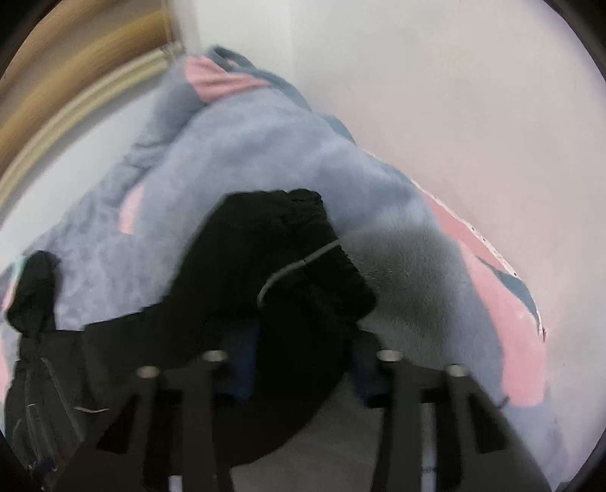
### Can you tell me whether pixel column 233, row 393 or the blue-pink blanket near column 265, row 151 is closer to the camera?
Pixel column 233, row 393

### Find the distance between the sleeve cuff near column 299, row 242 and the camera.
About 0.103 meters

